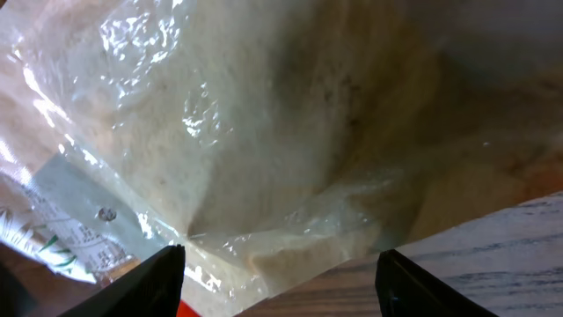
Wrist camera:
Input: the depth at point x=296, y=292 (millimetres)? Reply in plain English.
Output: Roughly 149mm.
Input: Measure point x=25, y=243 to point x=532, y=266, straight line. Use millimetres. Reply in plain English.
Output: Close to 251mm.
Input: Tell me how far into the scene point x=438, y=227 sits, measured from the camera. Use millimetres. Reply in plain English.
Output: Somewhere near 102mm.
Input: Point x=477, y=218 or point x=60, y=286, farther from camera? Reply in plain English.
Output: Point x=60, y=286 is deeper.
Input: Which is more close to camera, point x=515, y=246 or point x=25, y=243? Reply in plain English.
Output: Closer: point x=515, y=246
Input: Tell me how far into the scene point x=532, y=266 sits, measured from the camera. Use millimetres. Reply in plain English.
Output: Around 93mm.
